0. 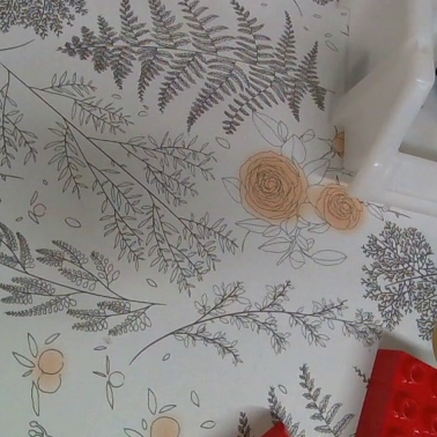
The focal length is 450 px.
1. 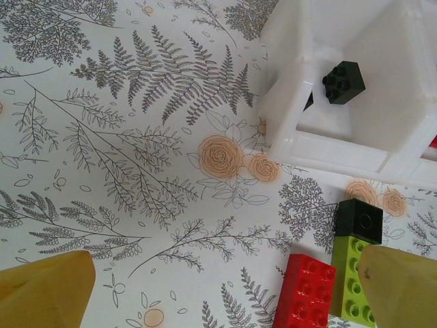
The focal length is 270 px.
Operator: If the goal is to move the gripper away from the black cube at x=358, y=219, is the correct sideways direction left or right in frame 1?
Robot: Left.
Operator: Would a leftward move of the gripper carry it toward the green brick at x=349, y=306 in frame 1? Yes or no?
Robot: No.
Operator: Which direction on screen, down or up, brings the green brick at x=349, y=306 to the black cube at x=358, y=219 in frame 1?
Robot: Up.
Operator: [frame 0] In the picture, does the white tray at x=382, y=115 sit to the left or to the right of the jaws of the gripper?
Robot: Right.
